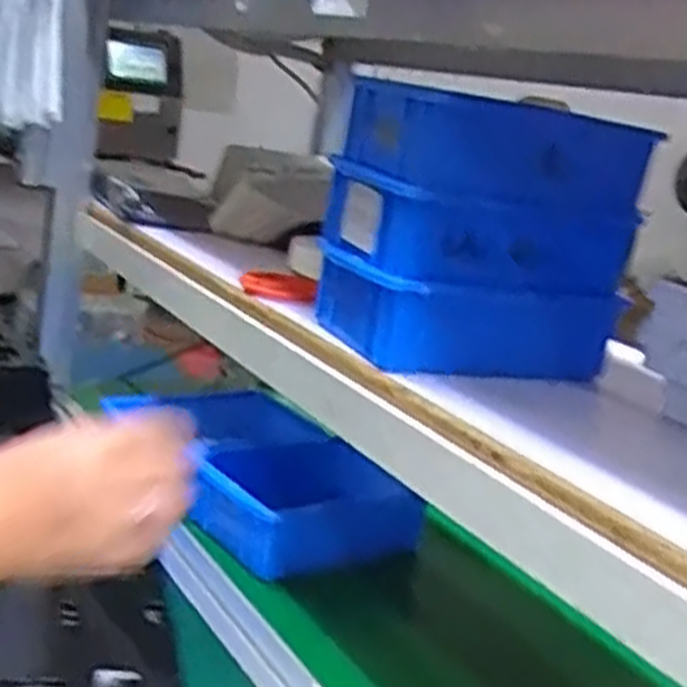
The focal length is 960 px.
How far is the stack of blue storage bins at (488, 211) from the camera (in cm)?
69.1
